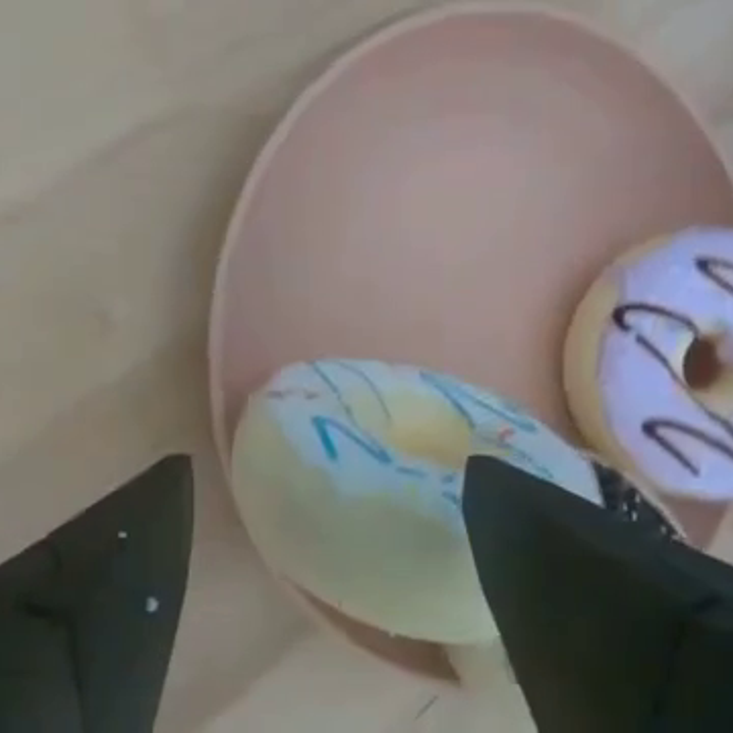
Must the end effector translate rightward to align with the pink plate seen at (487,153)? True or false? True.
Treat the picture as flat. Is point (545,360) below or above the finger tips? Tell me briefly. In the picture, point (545,360) is above the finger tips.
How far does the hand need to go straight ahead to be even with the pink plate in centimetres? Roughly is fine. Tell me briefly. About 13 cm along the axis.
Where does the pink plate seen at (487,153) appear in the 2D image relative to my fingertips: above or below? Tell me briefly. In the 2D image, the pink plate seen at (487,153) is above the fingertips.
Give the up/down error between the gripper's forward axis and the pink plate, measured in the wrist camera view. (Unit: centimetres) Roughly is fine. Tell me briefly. Shift 5 cm up to line up.
